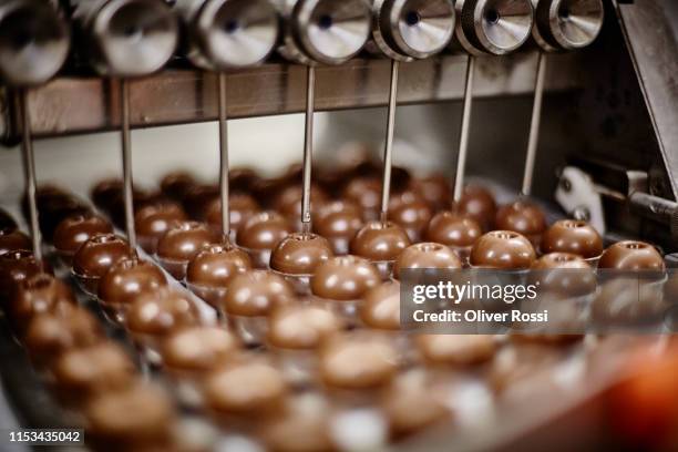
The longest visible dimension of the chocolate candy located at (x=198, y=349) is 0.026 metres.
Tip to tip, the glossy chocolate located at (x=245, y=389) measures about 0.026 metres.
Measured from the camera, the farther of the glossy chocolate located at (x=245, y=389) and the metal rod located at (x=30, y=175) is the metal rod.
